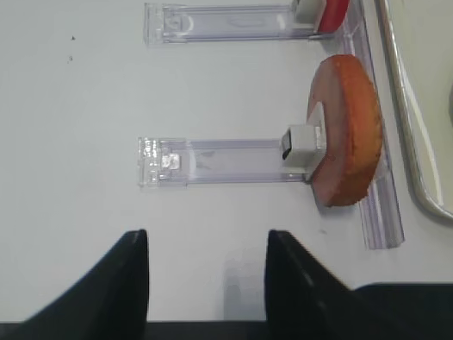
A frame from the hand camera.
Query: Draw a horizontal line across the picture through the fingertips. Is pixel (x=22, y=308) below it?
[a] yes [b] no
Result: [a]
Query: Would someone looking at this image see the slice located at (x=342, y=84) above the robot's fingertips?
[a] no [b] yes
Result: [b]
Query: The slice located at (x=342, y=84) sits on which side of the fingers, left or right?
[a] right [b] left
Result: [a]
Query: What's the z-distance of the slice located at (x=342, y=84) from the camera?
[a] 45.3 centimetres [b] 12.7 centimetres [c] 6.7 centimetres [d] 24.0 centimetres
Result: [d]
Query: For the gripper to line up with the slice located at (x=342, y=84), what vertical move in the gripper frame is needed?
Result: 1.7 centimetres up
